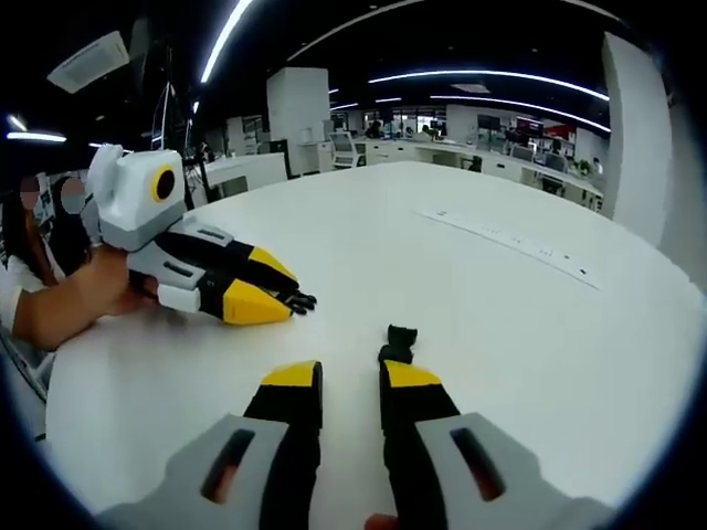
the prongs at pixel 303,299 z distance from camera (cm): 18.3
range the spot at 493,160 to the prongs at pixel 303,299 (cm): 219.9
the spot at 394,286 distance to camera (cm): 19.7
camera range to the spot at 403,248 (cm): 25.3
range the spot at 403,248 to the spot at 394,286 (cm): 6.9
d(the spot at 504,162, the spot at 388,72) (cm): 422.7
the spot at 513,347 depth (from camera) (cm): 12.8
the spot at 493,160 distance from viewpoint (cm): 167.4
